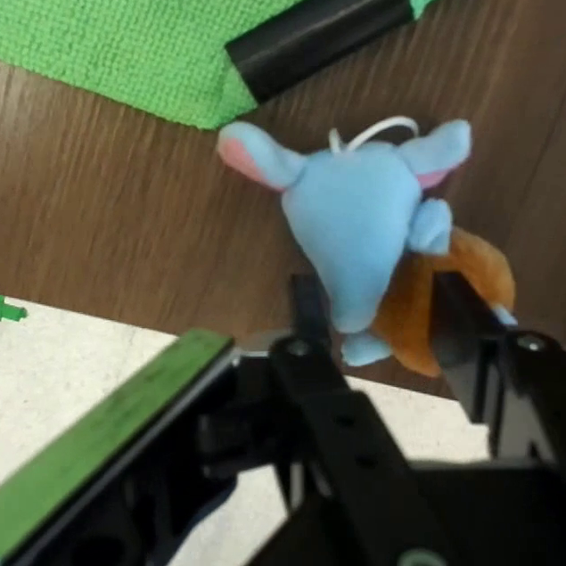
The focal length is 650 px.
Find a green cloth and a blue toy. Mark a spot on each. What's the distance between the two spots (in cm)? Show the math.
Green cloth: at (107, 5), depth ≈ 17.6 cm
Blue toy: at (360, 215), depth ≈ 16.9 cm
Offset in the image plane ≈ 8.8 cm
Depth offset = 17.6 - 16.9 = 0.7 cm
Straight-line distance = √(offset in the image plane² + depth offset²) = √(8.8² + 0.7²) = 8.8 cm
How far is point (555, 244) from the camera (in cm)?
21.0
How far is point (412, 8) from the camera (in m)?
0.174
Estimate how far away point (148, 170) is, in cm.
19.3
